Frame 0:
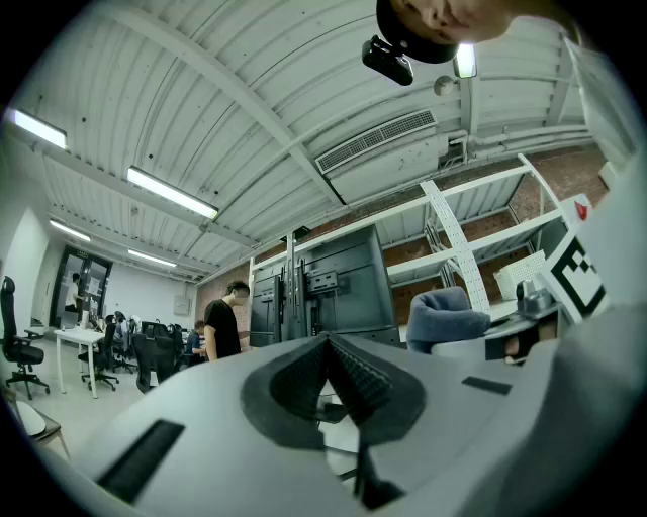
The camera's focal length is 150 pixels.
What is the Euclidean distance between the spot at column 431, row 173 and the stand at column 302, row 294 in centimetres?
The distance from the spot at column 431, row 173 to the stand at column 302, row 294 is 192 centimeters.
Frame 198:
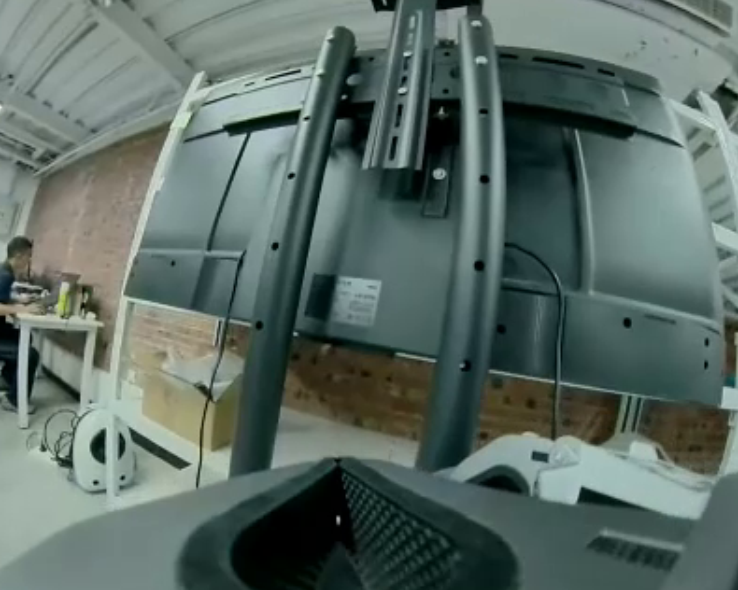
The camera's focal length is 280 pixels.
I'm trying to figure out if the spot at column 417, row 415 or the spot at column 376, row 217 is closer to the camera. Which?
Of the spot at column 417, row 415 and the spot at column 376, row 217, the camera is closer to the spot at column 376, row 217.
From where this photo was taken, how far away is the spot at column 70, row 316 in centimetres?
The spot at column 70, row 316 is at a depth of 133 centimeters.
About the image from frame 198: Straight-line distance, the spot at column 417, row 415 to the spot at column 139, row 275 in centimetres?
The estimated distance from the spot at column 139, row 275 to the spot at column 417, row 415 is 115 centimeters.
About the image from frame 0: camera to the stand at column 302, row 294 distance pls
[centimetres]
The camera sees the stand at column 302, row 294 at a depth of 82 centimeters.
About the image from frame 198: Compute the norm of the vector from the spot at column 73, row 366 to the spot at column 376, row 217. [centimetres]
The direct distance between the spot at column 73, row 366 and the spot at column 376, row 217 works out to 293 centimeters.
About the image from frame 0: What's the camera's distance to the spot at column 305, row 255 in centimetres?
The image puts the spot at column 305, row 255 at a depth of 109 centimeters.
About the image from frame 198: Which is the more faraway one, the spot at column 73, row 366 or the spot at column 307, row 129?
Of the spot at column 73, row 366 and the spot at column 307, row 129, the one with the larger depth is the spot at column 73, row 366.
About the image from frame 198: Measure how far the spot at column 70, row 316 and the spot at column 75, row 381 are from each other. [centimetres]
The straight-line distance between the spot at column 70, row 316 and the spot at column 75, row 381 is 80 centimeters.
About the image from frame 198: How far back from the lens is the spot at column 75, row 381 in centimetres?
The estimated depth of the spot at column 75, row 381 from the camera is 160 centimeters.
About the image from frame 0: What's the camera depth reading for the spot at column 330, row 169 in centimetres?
The camera is separated from the spot at column 330, row 169 by 143 centimeters.
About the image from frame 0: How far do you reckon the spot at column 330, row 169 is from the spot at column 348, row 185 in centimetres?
distance from the spot at column 330, row 169 to the spot at column 348, row 185 is roughly 31 centimeters
